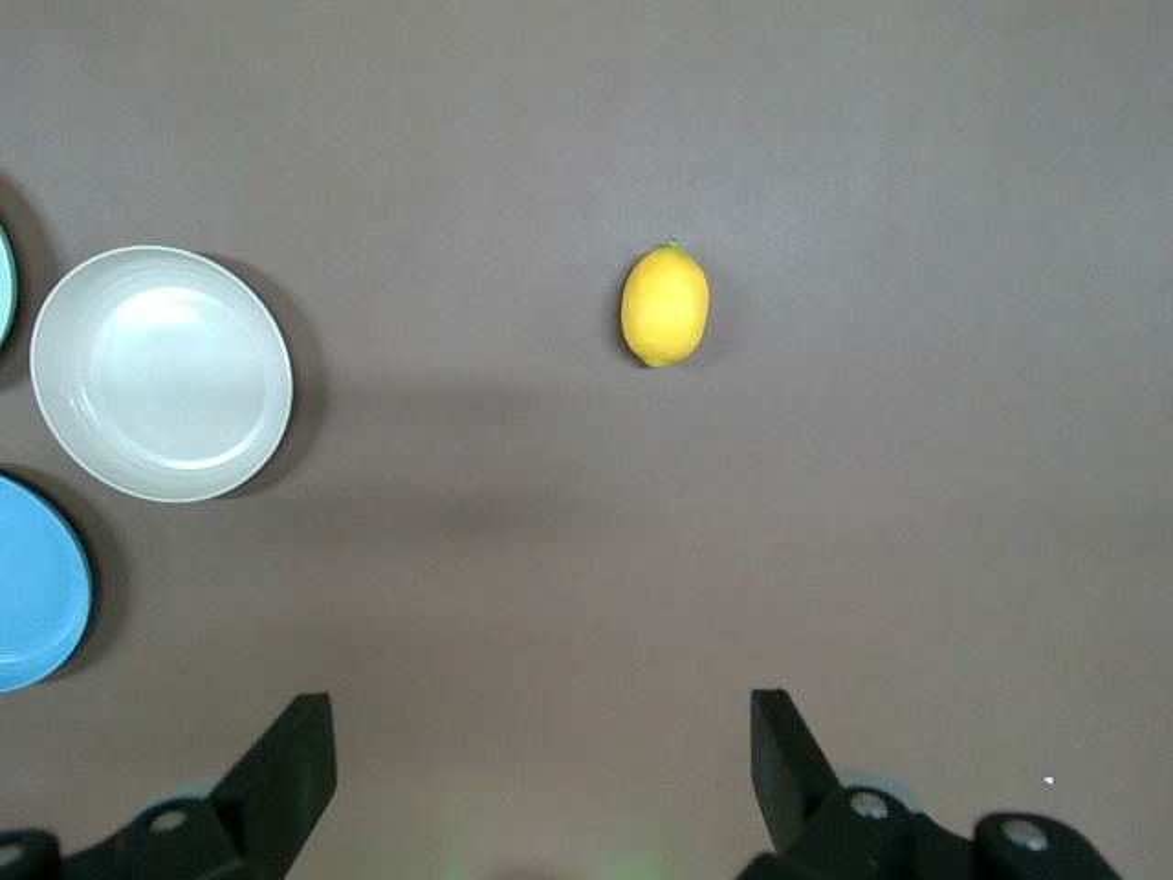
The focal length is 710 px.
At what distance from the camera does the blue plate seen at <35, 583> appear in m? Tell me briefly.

Roughly 0.593 m.

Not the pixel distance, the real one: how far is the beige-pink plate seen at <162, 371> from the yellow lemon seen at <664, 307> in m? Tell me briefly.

I'd say 0.401 m.

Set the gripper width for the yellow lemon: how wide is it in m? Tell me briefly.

I'd put it at 0.065 m.

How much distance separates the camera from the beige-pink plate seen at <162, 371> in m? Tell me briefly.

Depth: 0.563 m.

